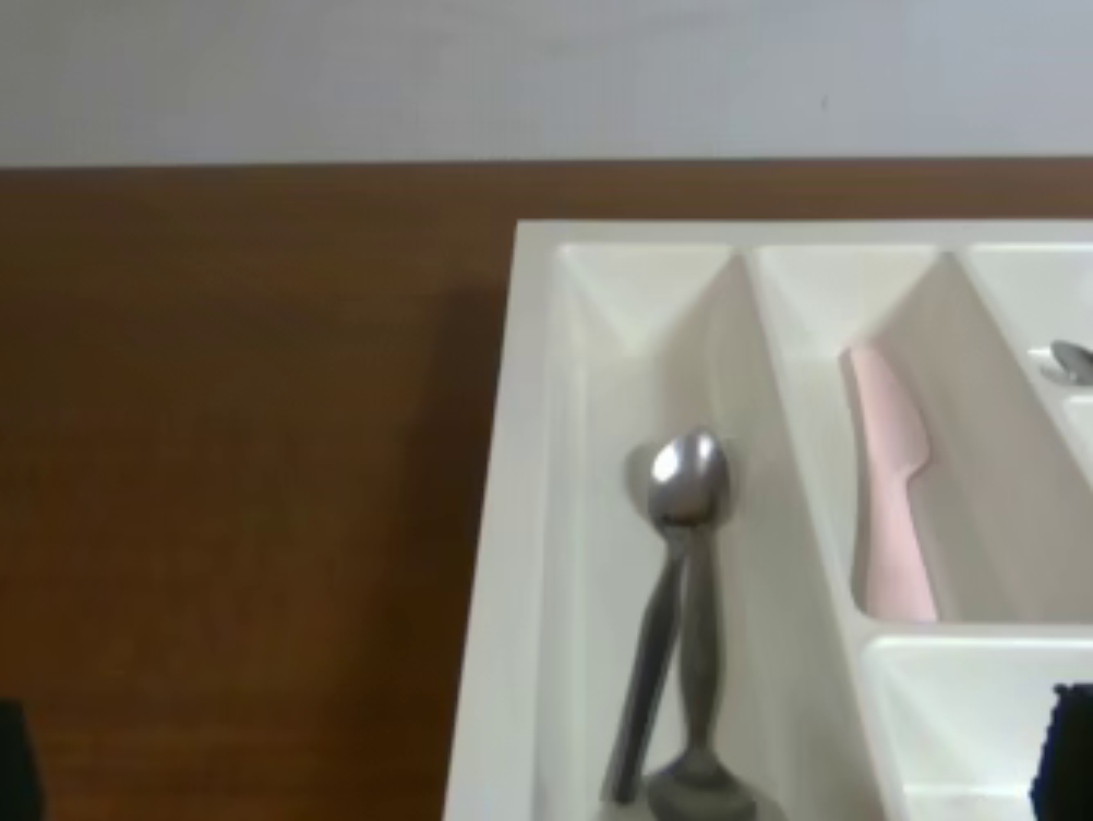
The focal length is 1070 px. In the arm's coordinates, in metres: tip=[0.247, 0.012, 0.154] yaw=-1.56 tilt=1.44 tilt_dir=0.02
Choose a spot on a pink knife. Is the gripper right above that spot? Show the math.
Pink knife: pixel (901, 482)
Going straight down, the gripper lands: below the picture
Offset right in the picture: about 0.119 m
Offset up in the picture: about 0.221 m
Picture right, in the arm's axes = (cos(yaw), sin(yaw)) = (cos(-1.56), sin(-1.56)) = (0.011, -1.000)
Picture up, in the arm's axes = (-sin(yaw), cos(yaw)) = (1.000, 0.011)
Move = offset right * picture right + offset up * picture up = 0.119 * (0.011, -1.000) + 0.221 * (1.000, 0.011) = (0.222, -0.117) m
Target = tip + move = (0.247, 0.012) + (0.222, -0.117) = (0.469, -0.105) m
Distance to move = sqrt(0.222^2 + (-0.117)^2) = 0.251 m
Lined up (within 0.02 m)? 0.251 >= 0.02, so no
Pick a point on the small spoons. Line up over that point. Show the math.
Small spoons: pixel (698, 646)
Going straight down, the gripper lands: below the picture
Offset right in the picture: about 0.043 m
Offset up in the picture: about 0.156 m
Picture right, in the arm's axes = (cos(yaw), sin(yaw)) = (cos(-1.56), sin(-1.56)) = (0.011, -1.000)
Picture up, in the arm's axes = (-sin(yaw), cos(yaw)) = (1.000, 0.011)
Move = offset right * picture right + offset up * picture up = 0.043 * (0.011, -1.000) + 0.156 * (1.000, 0.011) = (0.156, -0.041) m
Target = tip + move = (0.247, 0.012) + (0.156, -0.041) = (0.403, -0.029) m
Distance to move = sqrt(0.156^2 + (-0.041)^2) = 0.161 m
Already lined up (within 0.02 m)? 0.161 >= 0.02, so no
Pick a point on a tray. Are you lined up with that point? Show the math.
Tray: pixel (538, 603)
Going straight down, the gripper lands: below the picture
Offset right in the picture: about -0.004 m
Offset up in the picture: about 0.129 m
Picture right, in the arm's axes = (cos(yaw), sin(yaw)) = (cos(-1.56), sin(-1.56)) = (0.011, -1.000)
Picture up, in the arm's axes = (-sin(yaw), cos(yaw)) = (1.000, 0.011)
Move = offset right * picture right + offset up * picture up = -0.004 * (0.011, -1.000) + 0.129 * (1.000, 0.011) = (0.129, 0.005) m
Target = tip + move = (0.247, 0.012) + (0.129, 0.005) = (0.376, 0.017) m
Distance to move = sqrt(0.129^2 + 0.005^2) = 0.129 m
Lined up (within 0.02 m)? 0.129 >= 0.02, so no
